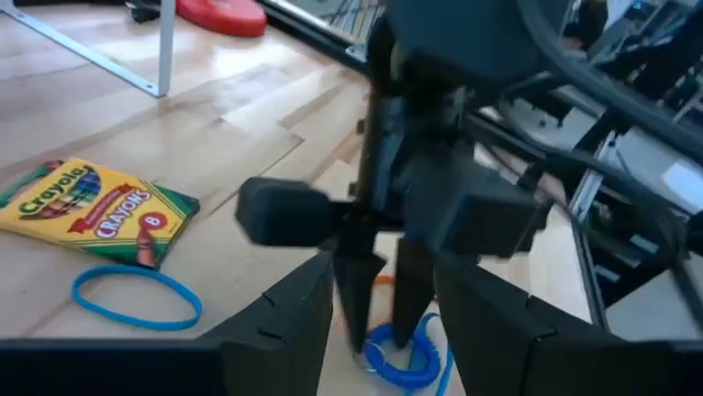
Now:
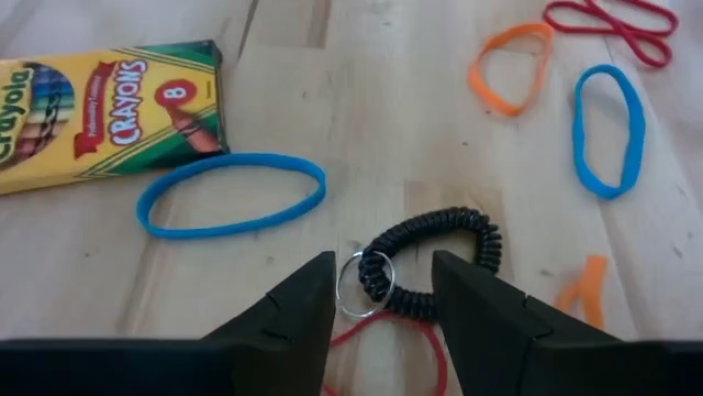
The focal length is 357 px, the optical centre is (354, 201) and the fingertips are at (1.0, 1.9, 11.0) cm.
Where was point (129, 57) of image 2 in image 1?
[143, 188]
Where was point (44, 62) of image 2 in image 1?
[96, 169]
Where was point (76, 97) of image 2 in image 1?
[97, 197]
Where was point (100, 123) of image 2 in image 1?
[97, 218]
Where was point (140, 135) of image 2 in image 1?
[113, 236]
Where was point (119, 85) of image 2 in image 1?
[125, 201]
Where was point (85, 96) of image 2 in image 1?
[102, 198]
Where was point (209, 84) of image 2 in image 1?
[175, 225]
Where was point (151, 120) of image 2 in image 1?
[126, 230]
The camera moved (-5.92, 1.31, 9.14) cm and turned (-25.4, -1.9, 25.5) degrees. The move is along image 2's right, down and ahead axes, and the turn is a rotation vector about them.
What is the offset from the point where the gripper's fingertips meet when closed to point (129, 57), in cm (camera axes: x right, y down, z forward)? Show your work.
Match in image 1: (143, 188)
Lens distortion: small
Without the rotation = (143, 188) rotated by (25.4, 1.9, -25.5) degrees = (127, 123)
Shift in y = 123 - 57 = 66 px
Pixels from centre = 123 - 201 = -78 px
Depth = (focal length * move down - pixels from centre * move ahead) / shift = (357 * 1.31 - (-78) * 9.14) / 66 = (467.67 - (-712.92)) / 66 = 1180.59 / 66 = 17.9 cm
Right of the camera ~ -11.5 cm
Down from the camera ~ -7.3 cm
Offset = (right, down, depth) - fingertips = (-11.5, -7.3, 17.9) - (1.0, 1.9, 11.0) = (-12.5, -9.2, 6.9) cm
Is that point where the fingertips would close? no
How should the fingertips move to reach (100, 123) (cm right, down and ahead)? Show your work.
Match in image 1: (97, 218)
Lens distortion: small
Without the rotation = (97, 218) rotated by (25.4, 1.9, -25.5) degrees = (110, 170)
Shift in y = 170 - 123 = 47 px
Pixels from centre = 170 - 201 = -31 px
Depth = (focal length * move down - pixels from centre * move ahead) / shift = (357 * 1.31 - (-31) * 9.14) / 47 = (467.67 - (-283.34)) / 47 = 751.01 / 47 = 16.0 cm
Right of the camera = (x - centre x) * depth / focal length = (100 - 354) * 16.0 / 357 = -11.4 cm
Down from the camera = (y - centre y) * depth / focal length = (123 - 201) * 16.0 / 357 = -3.5 cm
Offset = (right, down, depth) - fingertips = (-11.4, -3.5, 16.0) - (1.0, 1.9, 11.0) = (-12.4, -5.4, 5.0) cm
Is that point where the fingertips would close? no
